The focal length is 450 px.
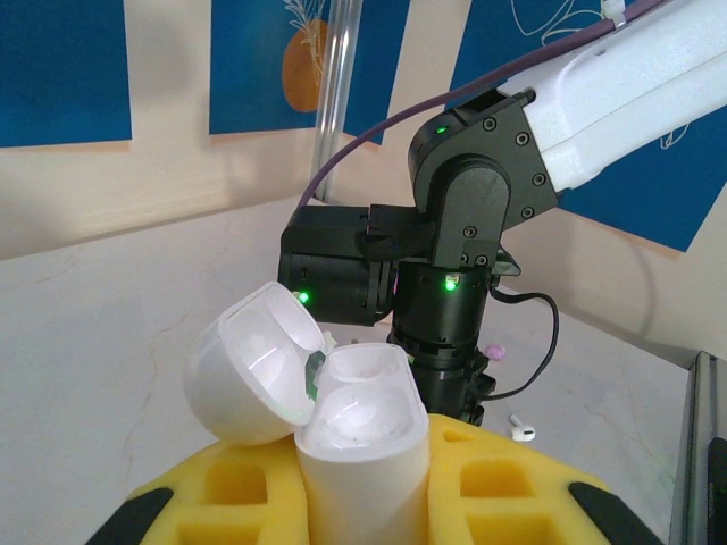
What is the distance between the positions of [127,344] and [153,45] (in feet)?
1.321

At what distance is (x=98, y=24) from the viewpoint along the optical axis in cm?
52.8

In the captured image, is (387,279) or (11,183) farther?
(11,183)

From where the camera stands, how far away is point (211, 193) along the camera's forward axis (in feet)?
2.494

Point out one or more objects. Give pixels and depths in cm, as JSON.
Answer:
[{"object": "charging case", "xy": [361, 414], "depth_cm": 7.1}]

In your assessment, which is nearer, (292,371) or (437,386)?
(292,371)

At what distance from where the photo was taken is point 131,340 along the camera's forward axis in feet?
1.466

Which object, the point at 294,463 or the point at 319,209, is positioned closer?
the point at 294,463

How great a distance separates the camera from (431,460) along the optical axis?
0.226ft

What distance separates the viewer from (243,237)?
0.693 m

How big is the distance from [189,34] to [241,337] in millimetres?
688

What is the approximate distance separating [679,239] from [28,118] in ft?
2.774

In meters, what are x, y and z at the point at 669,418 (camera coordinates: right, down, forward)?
(0.339, 0.165, 0.491)

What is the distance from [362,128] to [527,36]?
0.338m

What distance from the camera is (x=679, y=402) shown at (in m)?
0.523

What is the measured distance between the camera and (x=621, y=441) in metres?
0.446

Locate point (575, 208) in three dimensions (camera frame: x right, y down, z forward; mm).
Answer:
(327, -96, 689)

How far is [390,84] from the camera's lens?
82.1cm
